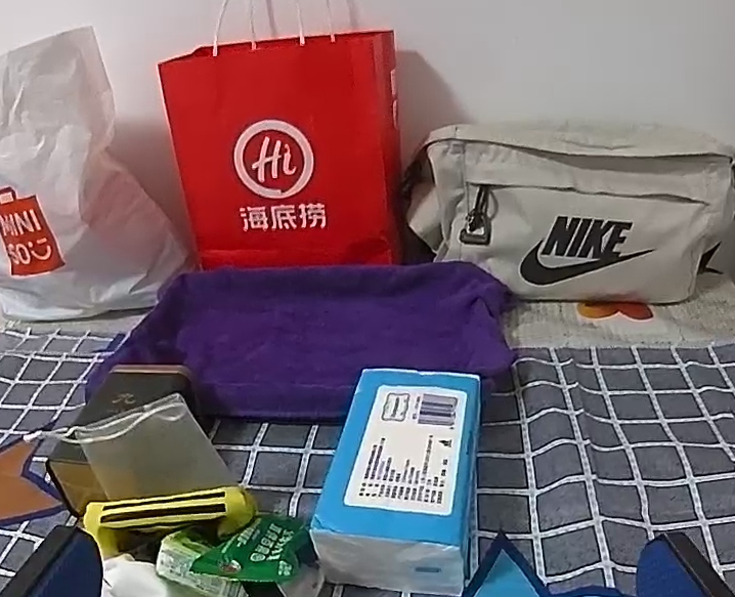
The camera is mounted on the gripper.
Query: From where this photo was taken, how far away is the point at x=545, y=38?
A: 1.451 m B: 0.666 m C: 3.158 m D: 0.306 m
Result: B
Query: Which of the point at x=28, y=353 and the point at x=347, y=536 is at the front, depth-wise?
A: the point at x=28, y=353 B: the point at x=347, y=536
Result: B
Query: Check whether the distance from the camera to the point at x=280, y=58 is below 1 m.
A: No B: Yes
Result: B
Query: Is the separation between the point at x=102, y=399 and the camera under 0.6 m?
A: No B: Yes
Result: B
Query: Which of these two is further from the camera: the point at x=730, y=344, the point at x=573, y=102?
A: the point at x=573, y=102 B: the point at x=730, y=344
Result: A
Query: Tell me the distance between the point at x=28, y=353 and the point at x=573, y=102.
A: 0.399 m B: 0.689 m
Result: B
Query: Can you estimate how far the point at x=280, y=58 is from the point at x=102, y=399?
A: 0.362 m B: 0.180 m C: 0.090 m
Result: A
